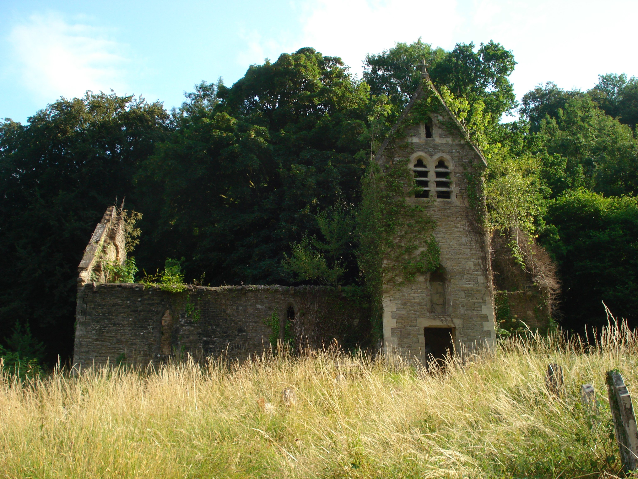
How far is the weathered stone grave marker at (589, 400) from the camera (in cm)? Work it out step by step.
Edge pixels: (587, 383), (590, 414)
True span across the view ≈ 35.9 cm
Span in the image = √((590 - 587)² + (414 - 383)²) = 31 px
Focal length ≈ 480 px
Distance from the camera = focal length · true span / span in the image = 480 · 35.9 / 31 = 555.9 cm
